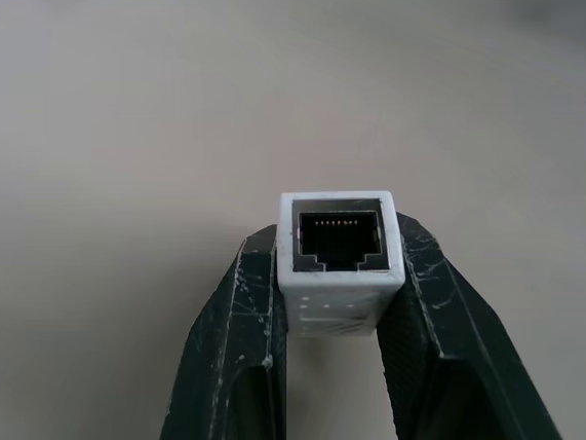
[request] Guess how far pixel (322, 214) is from the lens.
[reply] 7.7 cm
[request] Does pixel (298, 227) fall at a range of less than 10 cm from the camera? Yes or no?
[reply] yes
[request] Compute the depth of pixel (304, 305) in camera coordinates.
[reply] 7.7 cm
